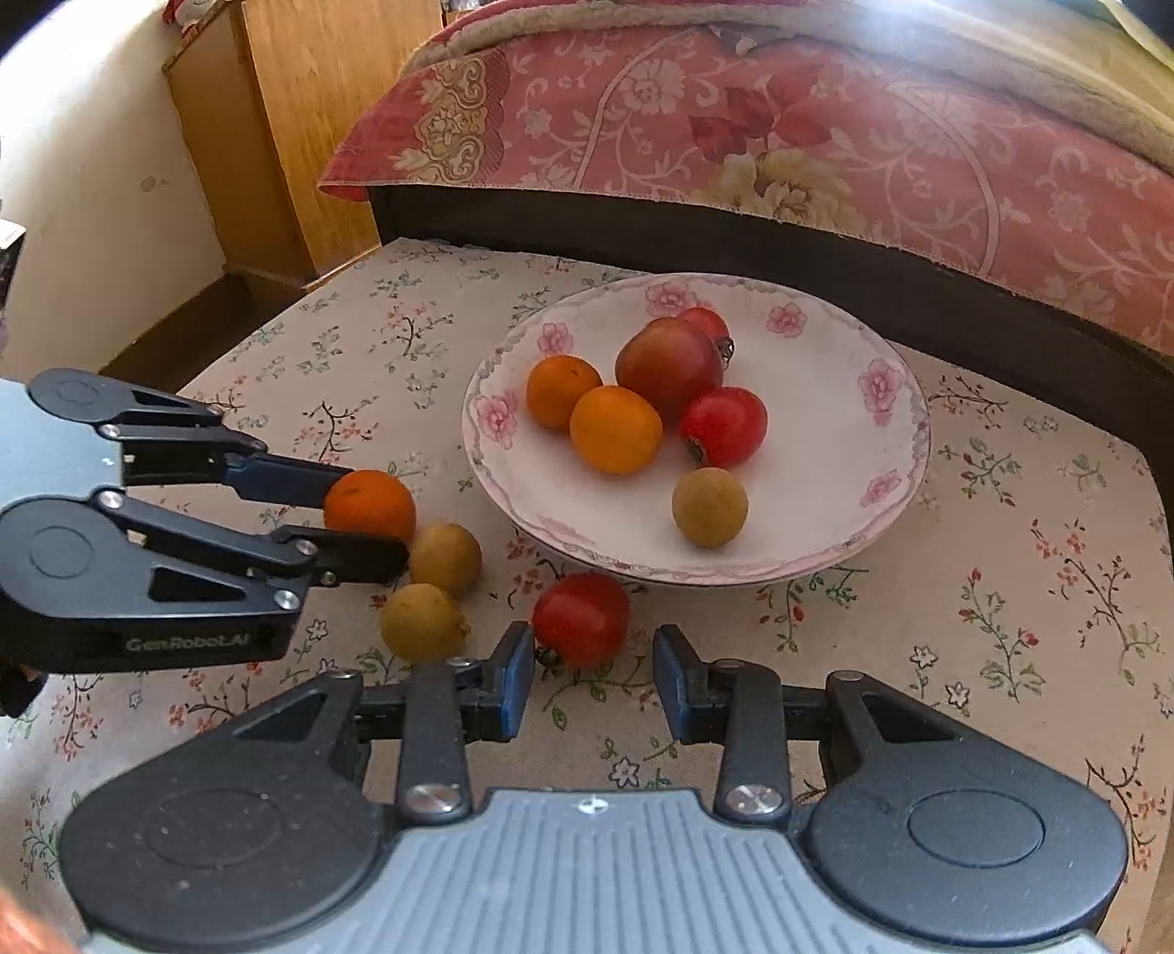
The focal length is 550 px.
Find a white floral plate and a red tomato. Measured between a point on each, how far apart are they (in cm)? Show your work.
White floral plate: at (902, 470), depth ≈ 16.7 cm
Red tomato: at (580, 618), depth ≈ 14.0 cm
Offset across the image ≈ 11.7 cm
Depth offset = 16.7 - 14.0 = 2.7 cm
Distance = √(offset across the image² + depth offset²) = √(11.7² + 2.7²) = 12.0 cm
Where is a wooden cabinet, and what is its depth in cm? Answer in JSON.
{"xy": [293, 124], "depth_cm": 55.1}
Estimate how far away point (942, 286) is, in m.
0.223
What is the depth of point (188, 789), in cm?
4.8
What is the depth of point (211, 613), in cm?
10.3
